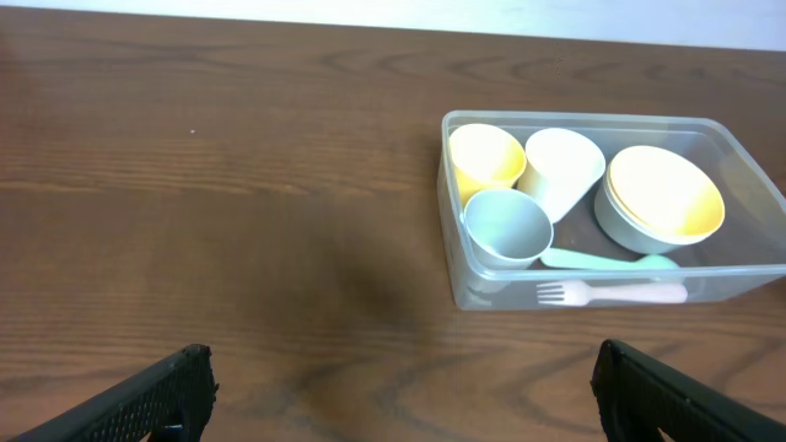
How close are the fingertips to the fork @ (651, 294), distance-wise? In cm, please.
Around 38.3 cm, I'd say.

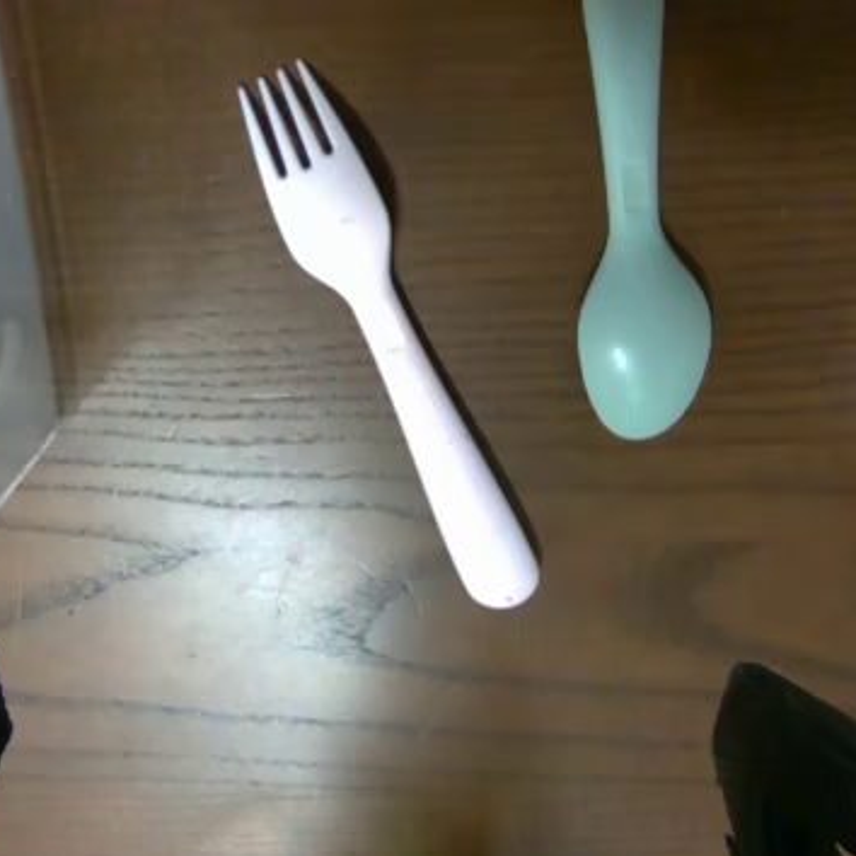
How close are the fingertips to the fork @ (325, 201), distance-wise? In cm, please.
Around 12.8 cm, I'd say.

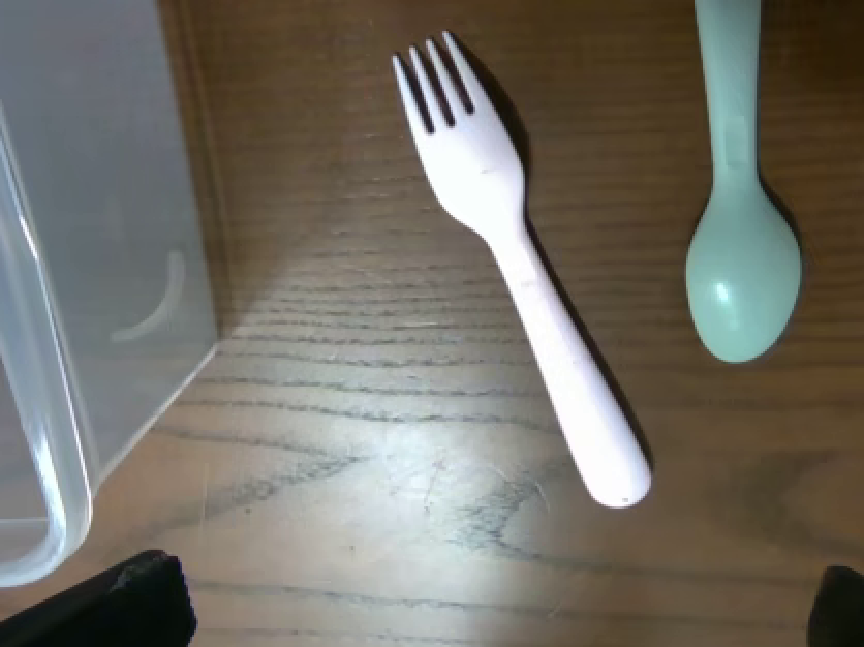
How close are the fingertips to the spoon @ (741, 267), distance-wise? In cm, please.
Around 14.0 cm, I'd say.

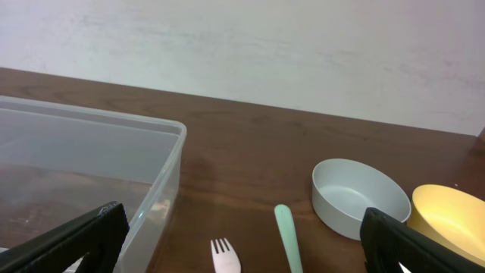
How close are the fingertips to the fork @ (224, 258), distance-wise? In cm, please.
Around 17.9 cm, I'd say.

